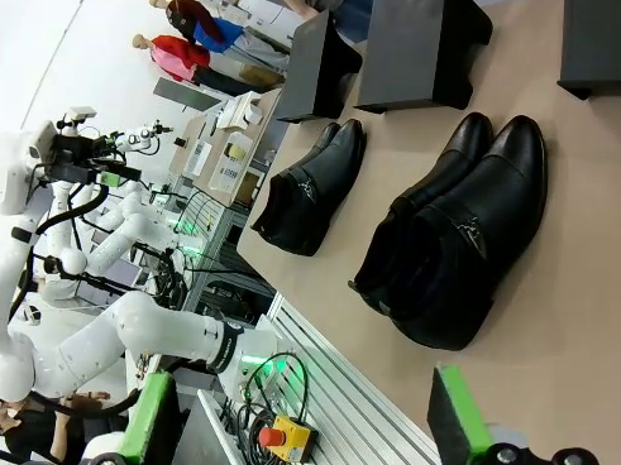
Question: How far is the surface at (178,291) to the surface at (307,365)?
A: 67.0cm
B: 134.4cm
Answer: B

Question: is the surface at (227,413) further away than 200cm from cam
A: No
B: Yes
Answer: A

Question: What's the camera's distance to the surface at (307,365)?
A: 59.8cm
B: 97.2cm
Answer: B

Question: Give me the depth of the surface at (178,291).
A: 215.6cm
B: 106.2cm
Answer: A

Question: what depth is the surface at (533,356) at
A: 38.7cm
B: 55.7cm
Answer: A

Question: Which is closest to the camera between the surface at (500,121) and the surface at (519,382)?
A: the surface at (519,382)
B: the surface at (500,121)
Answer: A

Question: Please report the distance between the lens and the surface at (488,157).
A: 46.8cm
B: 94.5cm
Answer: A

